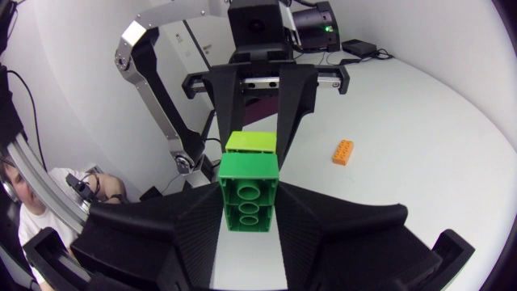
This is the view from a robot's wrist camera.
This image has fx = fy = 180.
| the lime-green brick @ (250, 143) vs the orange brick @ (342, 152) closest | lime-green brick |
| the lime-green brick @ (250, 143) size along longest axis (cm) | 3.1 |
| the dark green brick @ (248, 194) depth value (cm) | 11.0 |
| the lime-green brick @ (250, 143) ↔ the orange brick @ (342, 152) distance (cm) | 35.3 |
